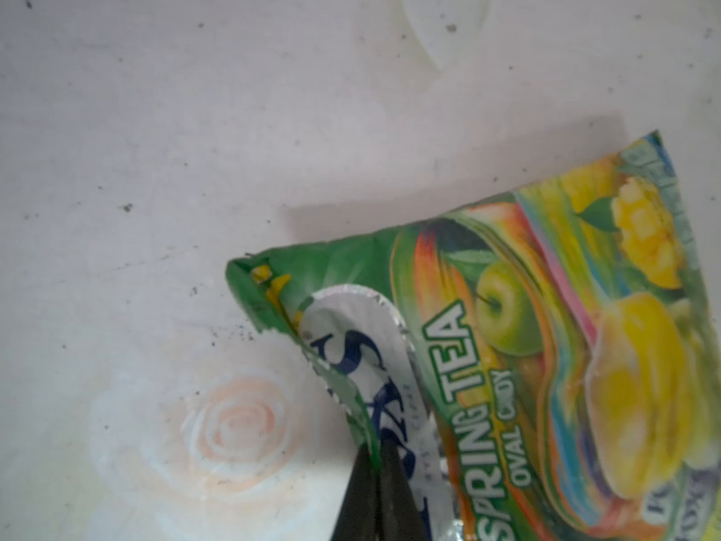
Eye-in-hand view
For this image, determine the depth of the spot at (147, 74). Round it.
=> The spot at (147, 74) lies at roughly 11 cm from the camera.
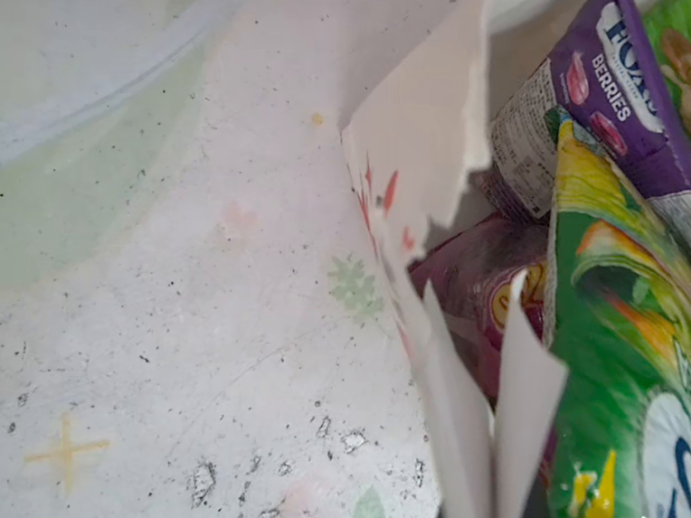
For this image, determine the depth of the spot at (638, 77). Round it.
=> The spot at (638, 77) lies at roughly 13 cm from the camera.
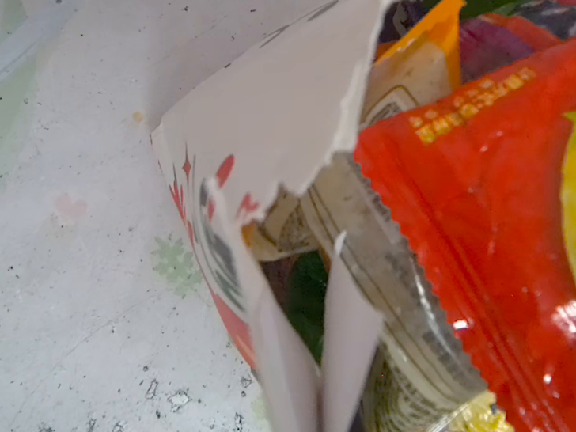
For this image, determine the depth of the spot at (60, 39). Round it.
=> The spot at (60, 39) lies at roughly 31 cm from the camera.
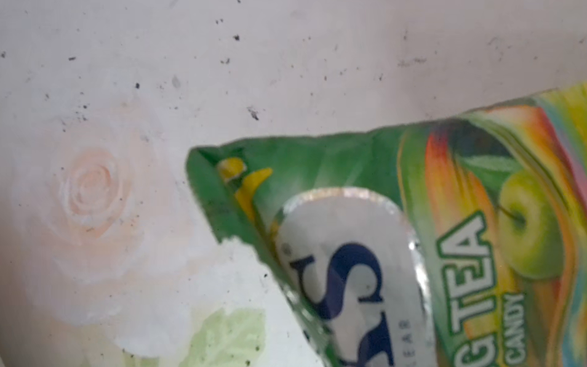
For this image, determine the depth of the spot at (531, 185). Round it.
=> The spot at (531, 185) lies at roughly 8 cm from the camera.
